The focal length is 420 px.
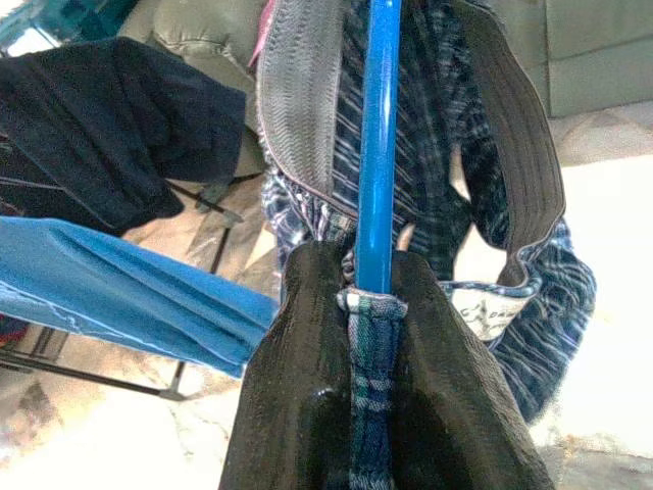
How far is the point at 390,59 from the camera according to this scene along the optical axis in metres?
0.086

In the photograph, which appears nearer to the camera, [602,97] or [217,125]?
[217,125]

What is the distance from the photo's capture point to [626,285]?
737 millimetres

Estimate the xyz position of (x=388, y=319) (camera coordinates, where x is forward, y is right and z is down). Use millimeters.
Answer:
(66, 10, 12)

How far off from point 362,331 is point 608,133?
104.6cm

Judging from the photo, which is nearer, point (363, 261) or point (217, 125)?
point (363, 261)

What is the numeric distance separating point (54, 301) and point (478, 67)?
0.579m

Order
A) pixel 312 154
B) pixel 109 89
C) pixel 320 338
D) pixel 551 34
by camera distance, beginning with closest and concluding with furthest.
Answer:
pixel 320 338
pixel 312 154
pixel 109 89
pixel 551 34

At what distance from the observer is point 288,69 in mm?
122

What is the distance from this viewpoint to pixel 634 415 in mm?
642

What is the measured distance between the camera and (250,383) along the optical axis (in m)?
0.061

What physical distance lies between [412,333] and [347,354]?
0.011m

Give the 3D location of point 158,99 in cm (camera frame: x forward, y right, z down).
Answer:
(58.3, -24.1, -21.0)

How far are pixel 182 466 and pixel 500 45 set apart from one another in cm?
111.8

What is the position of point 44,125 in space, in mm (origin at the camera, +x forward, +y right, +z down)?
(519, -360, -155)

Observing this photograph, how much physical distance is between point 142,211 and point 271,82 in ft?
2.042

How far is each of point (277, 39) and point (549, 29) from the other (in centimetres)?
77.9

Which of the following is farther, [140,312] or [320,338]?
[140,312]

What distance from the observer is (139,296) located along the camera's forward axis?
0.560 m

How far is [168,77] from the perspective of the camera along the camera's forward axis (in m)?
0.565

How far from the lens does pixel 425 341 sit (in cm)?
6.2

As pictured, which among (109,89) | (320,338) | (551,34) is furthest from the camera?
(551,34)

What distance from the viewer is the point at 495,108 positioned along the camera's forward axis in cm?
16.1
